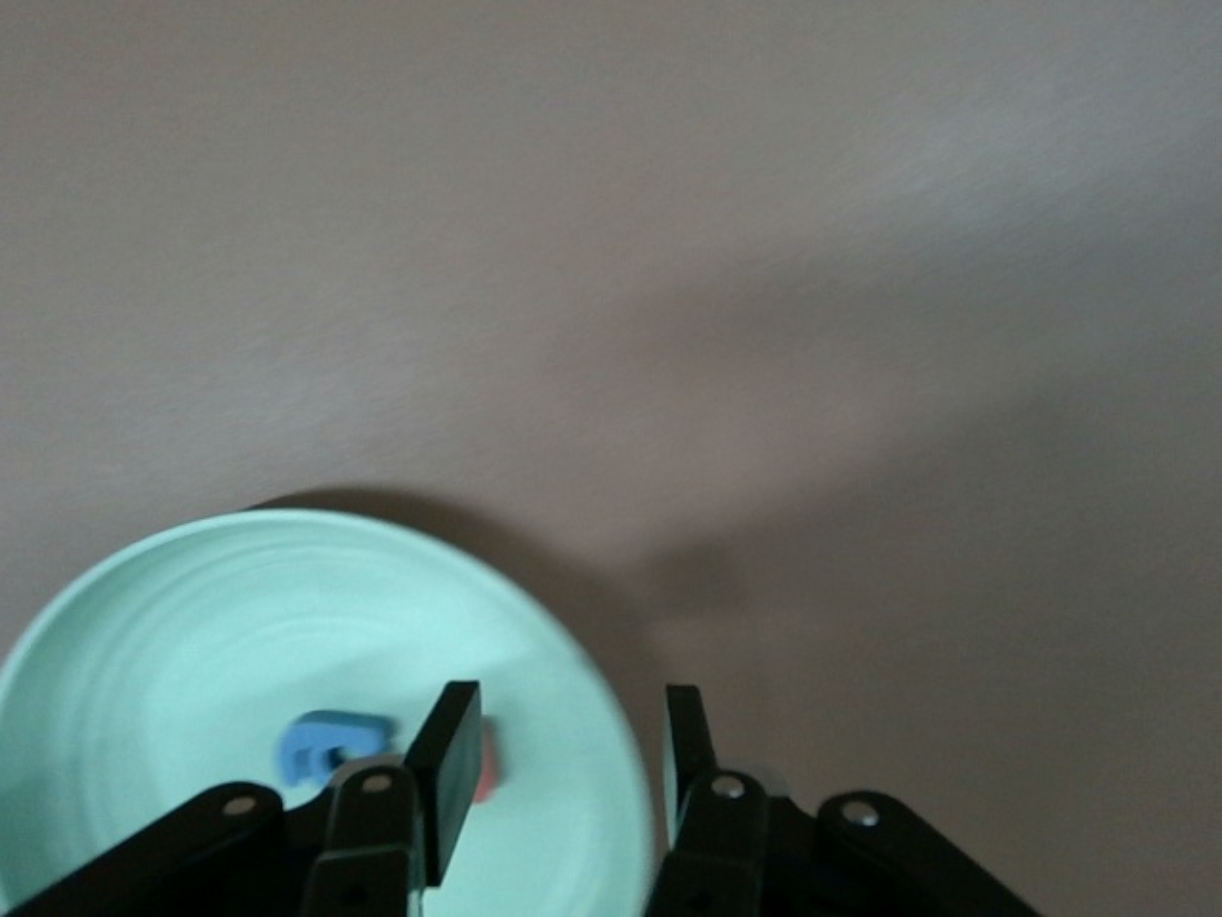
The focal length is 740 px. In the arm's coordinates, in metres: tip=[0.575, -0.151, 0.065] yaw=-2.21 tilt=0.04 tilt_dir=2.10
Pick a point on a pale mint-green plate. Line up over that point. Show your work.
Pale mint-green plate: at (155, 686)
Going straight down, the gripper lands at: (582, 670)
Error right in the image ≈ -0.138 m
Error up in the image ≈ -0.013 m
Image right, in the arm's axes = (cos(yaw), sin(yaw)) = (cos(-2.21), sin(-2.21)) = (-0.597, -0.803)
Image up, in the arm's axes = (-sin(yaw), cos(yaw)) = (0.803, -0.597)
Move = error right * image right + error up * image up = -0.138 * (-0.597, -0.803) + (-0.013) * (0.803, -0.597) = (0.072, 0.119) m
New position = tip + move = (0.575, -0.151) + (0.072, 0.119) = (0.647, -0.032) m
Distance to move = sqrt(0.072^2 + 0.119^2) = 0.139 m
Lined up already (within 0.02 m)? 0.139 >= 0.02, so no
